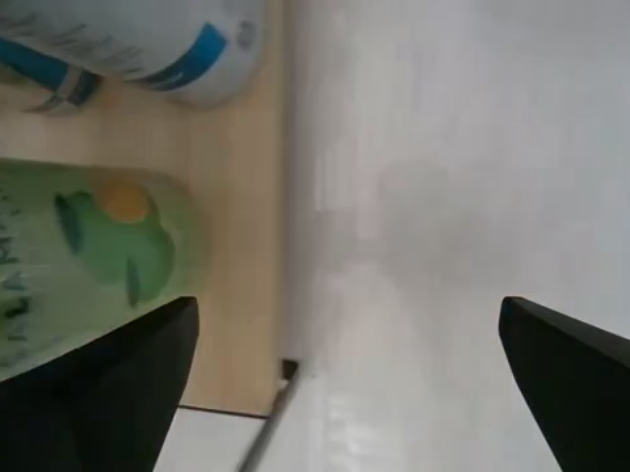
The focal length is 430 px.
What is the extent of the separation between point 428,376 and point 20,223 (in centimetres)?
18.5

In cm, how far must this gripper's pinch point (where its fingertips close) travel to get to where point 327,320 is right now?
11.0

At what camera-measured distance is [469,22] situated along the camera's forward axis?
19.1 cm

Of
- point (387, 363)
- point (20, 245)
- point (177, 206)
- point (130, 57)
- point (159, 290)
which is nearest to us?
point (20, 245)

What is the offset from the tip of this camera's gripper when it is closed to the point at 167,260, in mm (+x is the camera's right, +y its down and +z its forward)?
(-57, -12, 31)

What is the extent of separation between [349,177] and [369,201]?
0.01 meters

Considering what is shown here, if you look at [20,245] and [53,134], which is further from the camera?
[53,134]

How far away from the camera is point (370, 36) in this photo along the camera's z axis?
0.20m

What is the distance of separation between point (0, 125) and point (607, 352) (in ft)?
0.78

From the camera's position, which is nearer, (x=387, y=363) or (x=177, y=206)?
(x=177, y=206)

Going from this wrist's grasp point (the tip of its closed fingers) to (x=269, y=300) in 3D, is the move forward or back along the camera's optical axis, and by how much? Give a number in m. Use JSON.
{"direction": "forward", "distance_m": 0.064}

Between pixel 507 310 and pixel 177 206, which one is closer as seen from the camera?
pixel 507 310

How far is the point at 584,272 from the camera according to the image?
0.630 ft

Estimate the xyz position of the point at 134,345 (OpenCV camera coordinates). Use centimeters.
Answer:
(-3.3, 2.0, 7.6)

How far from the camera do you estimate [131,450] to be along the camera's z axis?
0.248 ft

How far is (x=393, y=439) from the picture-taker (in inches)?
8.55

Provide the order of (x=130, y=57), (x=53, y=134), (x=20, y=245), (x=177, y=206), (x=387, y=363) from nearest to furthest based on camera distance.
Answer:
1. (x=20, y=245)
2. (x=130, y=57)
3. (x=177, y=206)
4. (x=53, y=134)
5. (x=387, y=363)

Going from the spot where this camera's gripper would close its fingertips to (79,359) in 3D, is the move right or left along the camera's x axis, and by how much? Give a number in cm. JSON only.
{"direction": "left", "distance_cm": 4.7}

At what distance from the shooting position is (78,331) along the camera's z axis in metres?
0.10

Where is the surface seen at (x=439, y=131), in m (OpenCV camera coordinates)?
(0.057, -0.048, 0.198)

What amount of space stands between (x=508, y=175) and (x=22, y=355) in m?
0.19

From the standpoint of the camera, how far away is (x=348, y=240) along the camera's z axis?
0.21m

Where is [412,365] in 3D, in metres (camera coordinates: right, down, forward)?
(0.048, 0.064, 0.211)

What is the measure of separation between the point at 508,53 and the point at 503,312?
13.6 cm

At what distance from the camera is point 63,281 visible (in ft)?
0.32

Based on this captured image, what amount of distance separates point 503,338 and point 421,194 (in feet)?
0.35

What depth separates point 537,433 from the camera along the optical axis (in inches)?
7.99
